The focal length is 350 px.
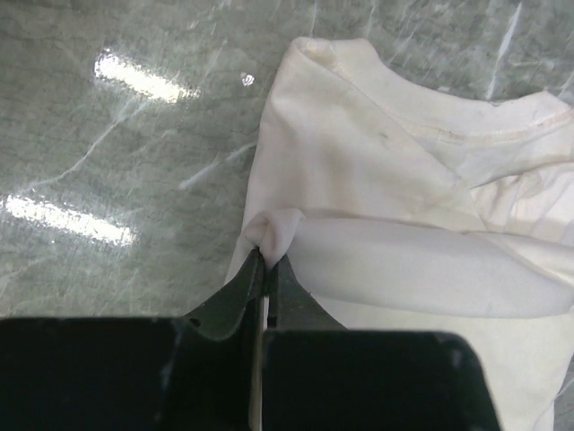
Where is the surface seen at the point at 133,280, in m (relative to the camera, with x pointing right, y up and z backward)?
(-0.084, -0.035, -0.193)

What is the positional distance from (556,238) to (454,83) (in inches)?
5.28

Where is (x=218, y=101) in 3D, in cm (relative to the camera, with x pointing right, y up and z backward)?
(-3.5, 6.0, -18.1)

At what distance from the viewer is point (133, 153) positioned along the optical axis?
6.96 inches

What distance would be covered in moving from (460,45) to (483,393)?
22.8 centimetres

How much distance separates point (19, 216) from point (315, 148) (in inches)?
6.02

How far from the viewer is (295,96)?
0.601 ft

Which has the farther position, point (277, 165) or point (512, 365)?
point (512, 365)

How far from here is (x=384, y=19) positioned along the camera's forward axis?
0.191 m

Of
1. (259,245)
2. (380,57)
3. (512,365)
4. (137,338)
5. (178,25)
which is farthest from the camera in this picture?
(512,365)

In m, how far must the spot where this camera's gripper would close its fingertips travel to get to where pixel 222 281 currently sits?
0.068

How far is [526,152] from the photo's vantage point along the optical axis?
0.754 feet

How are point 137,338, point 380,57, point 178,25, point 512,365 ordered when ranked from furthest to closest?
point 512,365 > point 380,57 > point 178,25 > point 137,338

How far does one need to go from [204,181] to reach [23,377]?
0.164 metres

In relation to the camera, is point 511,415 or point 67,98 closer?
point 67,98

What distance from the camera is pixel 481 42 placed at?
20.9cm

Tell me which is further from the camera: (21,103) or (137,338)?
(21,103)

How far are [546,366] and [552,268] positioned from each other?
0.080m

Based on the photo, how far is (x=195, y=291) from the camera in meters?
0.204

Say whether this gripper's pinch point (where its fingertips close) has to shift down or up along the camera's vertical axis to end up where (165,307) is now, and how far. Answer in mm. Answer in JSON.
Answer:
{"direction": "down", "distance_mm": 34}

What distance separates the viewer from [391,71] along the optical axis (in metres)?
0.197

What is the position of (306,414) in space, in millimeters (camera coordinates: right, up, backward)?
(2, -16, -29)

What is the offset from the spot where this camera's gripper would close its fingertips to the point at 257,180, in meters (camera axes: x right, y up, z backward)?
(-0.009, 0.038, -0.041)

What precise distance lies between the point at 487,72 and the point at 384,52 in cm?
7.2

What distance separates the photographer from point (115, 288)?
192 mm

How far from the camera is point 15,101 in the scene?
0.159 metres

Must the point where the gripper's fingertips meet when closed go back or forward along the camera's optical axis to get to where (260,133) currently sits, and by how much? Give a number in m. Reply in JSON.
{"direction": "forward", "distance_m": 0.040}
